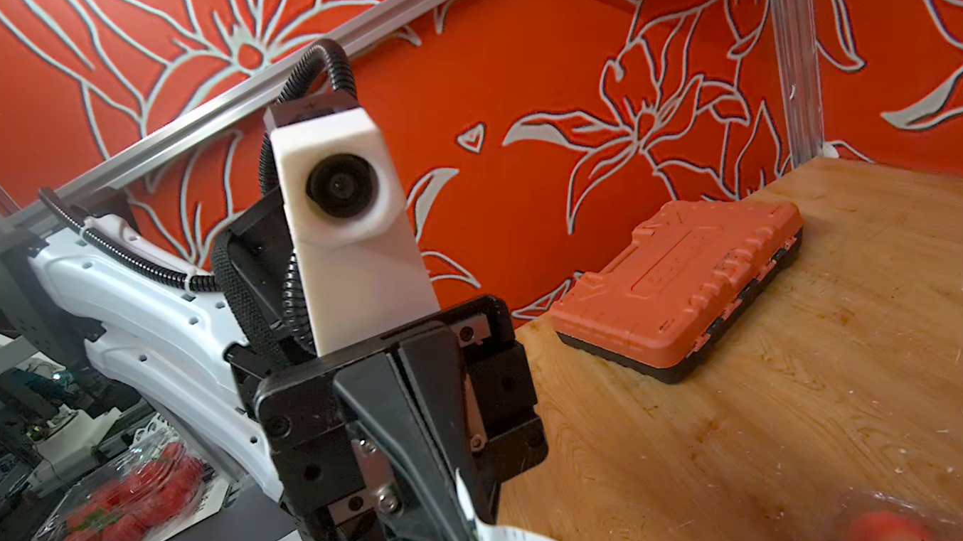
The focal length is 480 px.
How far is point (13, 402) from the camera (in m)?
1.061
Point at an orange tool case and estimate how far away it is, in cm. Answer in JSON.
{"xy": [645, 312], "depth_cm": 53.0}
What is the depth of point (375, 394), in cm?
15.9
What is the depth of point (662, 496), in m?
0.412
